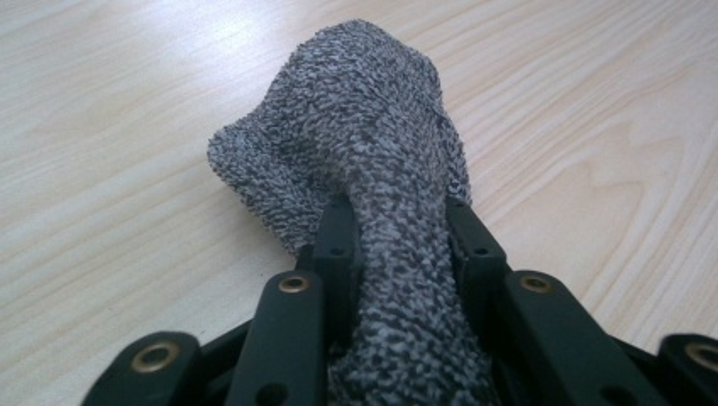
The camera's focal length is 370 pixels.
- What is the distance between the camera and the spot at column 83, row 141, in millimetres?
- 155 millimetres.
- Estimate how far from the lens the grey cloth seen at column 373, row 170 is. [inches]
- 3.4 inches.
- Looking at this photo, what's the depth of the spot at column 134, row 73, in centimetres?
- 17.7 centimetres.
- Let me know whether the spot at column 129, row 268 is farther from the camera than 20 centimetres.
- Nope.
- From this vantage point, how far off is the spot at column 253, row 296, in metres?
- 0.128 metres.
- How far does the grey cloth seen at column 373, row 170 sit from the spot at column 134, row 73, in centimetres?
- 15.5 centimetres.
